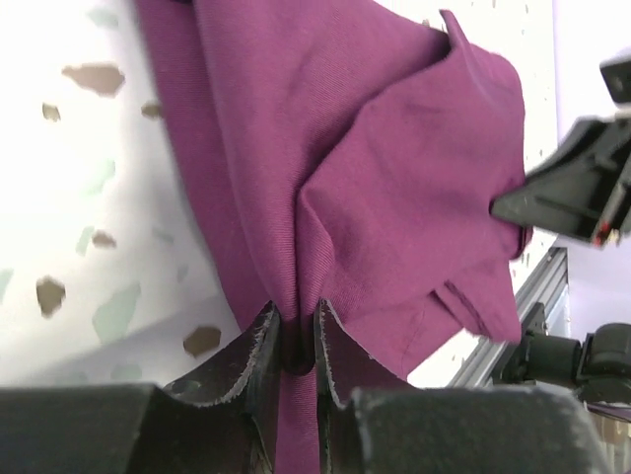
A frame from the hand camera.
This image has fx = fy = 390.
Operator: Robot, how far are your fingertips from the cloth at (347, 118)? Answer in a sentence.
Robot: Distance from the claw tips to the cloth at (347, 118) is estimated at 10.0 cm.
